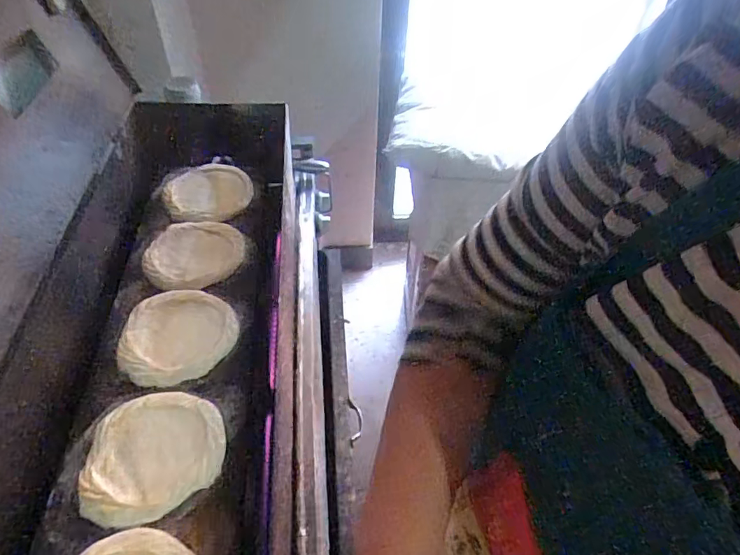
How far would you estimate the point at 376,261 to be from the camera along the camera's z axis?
2031 millimetres

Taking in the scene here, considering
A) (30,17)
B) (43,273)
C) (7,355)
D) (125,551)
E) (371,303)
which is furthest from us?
(371,303)

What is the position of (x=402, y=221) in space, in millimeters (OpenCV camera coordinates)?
(134, -232, 2033)

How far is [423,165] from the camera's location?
102.3 centimetres

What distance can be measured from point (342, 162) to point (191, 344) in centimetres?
112.5

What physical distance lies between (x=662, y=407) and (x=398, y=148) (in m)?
0.889

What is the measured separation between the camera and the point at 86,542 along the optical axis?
479 millimetres

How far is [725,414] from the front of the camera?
0.631ft

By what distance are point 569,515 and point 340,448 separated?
549 mm

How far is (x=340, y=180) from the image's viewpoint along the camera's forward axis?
5.499ft

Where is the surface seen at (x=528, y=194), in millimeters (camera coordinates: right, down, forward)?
(100, -52, 312)

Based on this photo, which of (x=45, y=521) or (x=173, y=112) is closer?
(x=45, y=521)

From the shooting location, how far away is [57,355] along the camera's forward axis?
1.877 feet

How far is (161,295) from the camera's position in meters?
0.673

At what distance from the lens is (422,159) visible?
1017mm

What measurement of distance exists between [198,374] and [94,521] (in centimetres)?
17.7

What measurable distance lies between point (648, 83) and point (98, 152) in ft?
2.439

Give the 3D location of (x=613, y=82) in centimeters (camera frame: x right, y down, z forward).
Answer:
(11.9, -9.6, 24.2)

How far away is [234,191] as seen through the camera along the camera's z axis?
84.8 centimetres

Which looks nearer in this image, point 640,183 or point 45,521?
point 640,183

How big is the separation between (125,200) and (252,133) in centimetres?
33.6

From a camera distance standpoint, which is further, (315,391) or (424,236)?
(424,236)

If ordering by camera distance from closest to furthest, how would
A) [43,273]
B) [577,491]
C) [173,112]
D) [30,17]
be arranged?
1. [577,491]
2. [43,273]
3. [30,17]
4. [173,112]
